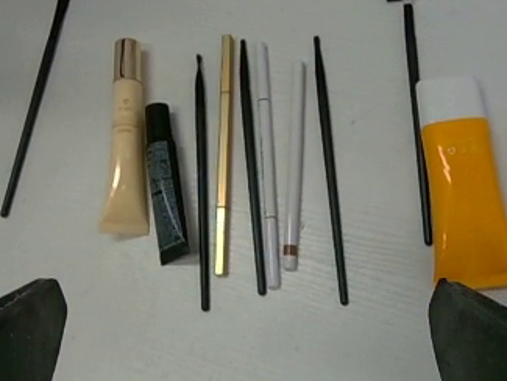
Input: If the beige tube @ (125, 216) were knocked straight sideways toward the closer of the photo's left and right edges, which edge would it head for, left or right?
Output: left
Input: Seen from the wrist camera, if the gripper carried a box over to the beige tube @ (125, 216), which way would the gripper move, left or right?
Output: left
